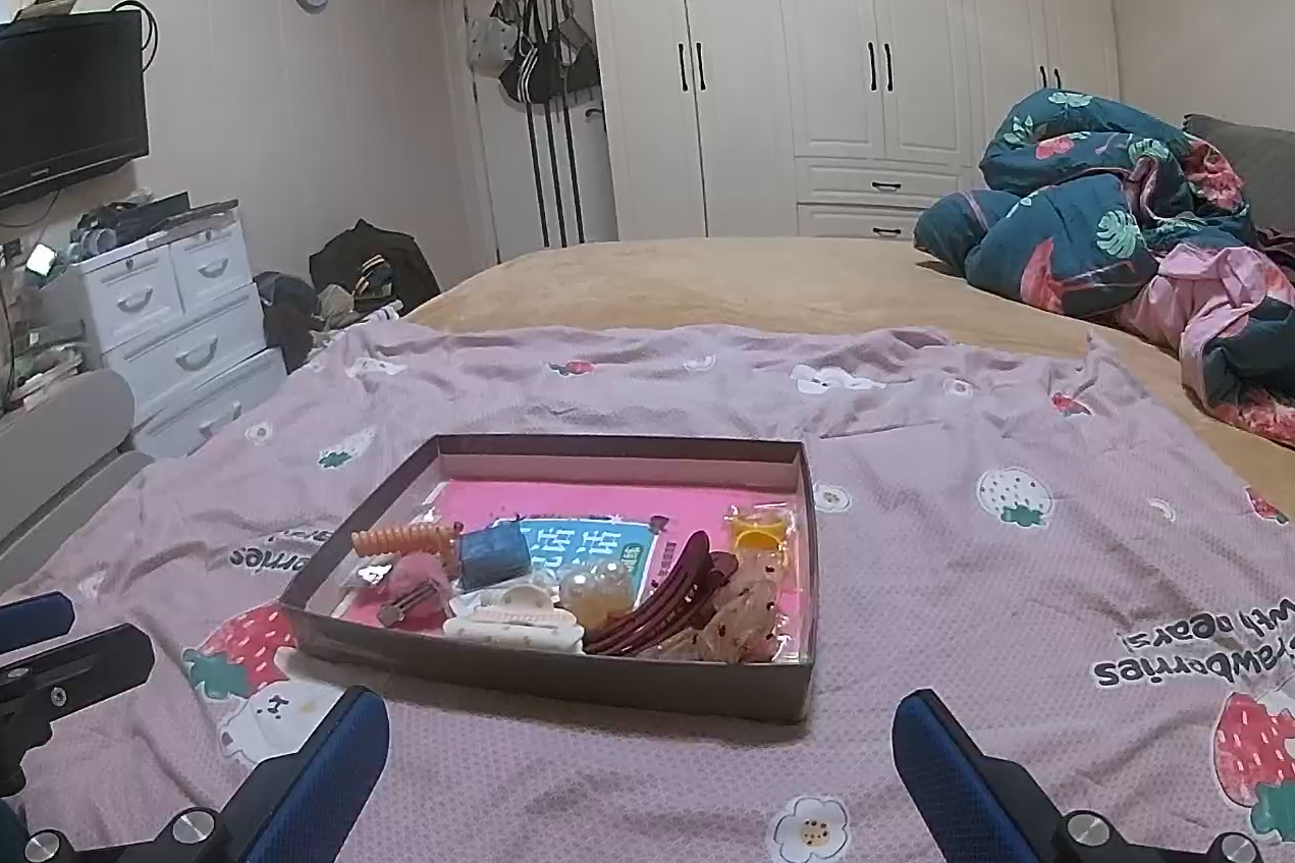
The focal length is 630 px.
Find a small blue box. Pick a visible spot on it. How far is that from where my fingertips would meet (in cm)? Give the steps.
Where the fingertips would meet: at (646, 694), depth ≈ 12.9 cm
Small blue box: at (490, 553), depth ≈ 38.0 cm
Forward = object depth - fingertip depth = 38.0 - 12.9 = 25.1 cm
Right of the fingertips ≈ -9.4 cm
Down from the fingertips ≈ -1.7 cm
Straight-line distance = √(forward² + right² + down²) = √(25.1² + (-9.4)² + (-1.7)²) = 26.9 cm
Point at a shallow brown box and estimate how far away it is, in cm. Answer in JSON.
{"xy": [767, 691], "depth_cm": 27.8}
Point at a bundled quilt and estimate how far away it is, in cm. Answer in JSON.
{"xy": [1107, 213], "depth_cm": 78.7}
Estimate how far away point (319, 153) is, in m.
1.960
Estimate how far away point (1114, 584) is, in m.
0.316
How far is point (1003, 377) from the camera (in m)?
0.603
